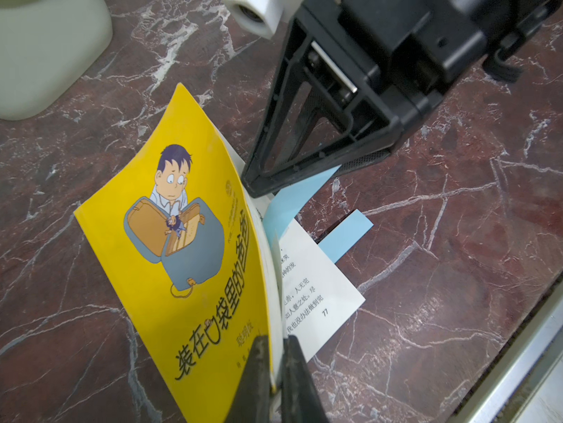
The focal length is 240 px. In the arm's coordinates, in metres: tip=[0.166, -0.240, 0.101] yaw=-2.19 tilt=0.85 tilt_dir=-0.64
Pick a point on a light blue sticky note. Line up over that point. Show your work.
Light blue sticky note: at (355, 225)
Spot straight below the gripper: (272, 329)
Offset right in the picture ≈ 0.075 m
Offset up in the picture ≈ 0.078 m
Picture right, in the arm's axes = (cos(yaw), sin(yaw)) = (cos(-2.19), sin(-2.19)) = (-0.580, -0.814)
Picture up, in the arm's axes = (-sin(yaw), cos(yaw)) = (0.814, -0.580)
Move = offset right × picture right + offset up × picture up = 0.075 × (-0.580, -0.814) + 0.078 × (0.814, -0.580) = (0.020, -0.106) m
New position = tip + move = (0.166, -0.240) + (0.020, -0.106) = (0.186, -0.346) m
Distance to move = √(0.020² + (-0.106)²) = 0.108 m
Already lined up (within 0.02 m)? 0.108 ≥ 0.02, so no
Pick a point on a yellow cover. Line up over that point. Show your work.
Yellow cover: at (184, 272)
Spot straight below the gripper: (272, 329)
Offset right in the picture ≈ -0.069 m
Offset up in the picture ≈ 0.039 m
Picture right, in the arm's axes = (cos(yaw), sin(yaw)) = (cos(-2.19), sin(-2.19)) = (-0.580, -0.814)
Picture up, in the arm's axes = (-sin(yaw), cos(yaw)) = (0.814, -0.580)
Move = offset right × picture right + offset up × picture up = -0.069 × (-0.580, -0.814) + 0.039 × (0.814, -0.580) = (0.072, 0.034) m
New position = tip + move = (0.166, -0.240) + (0.072, 0.034) = (0.238, -0.206) m
Distance to move = √(0.072² + 0.034²) = 0.080 m
Already lined up (within 0.02 m)? 0.080 ≥ 0.02, so no
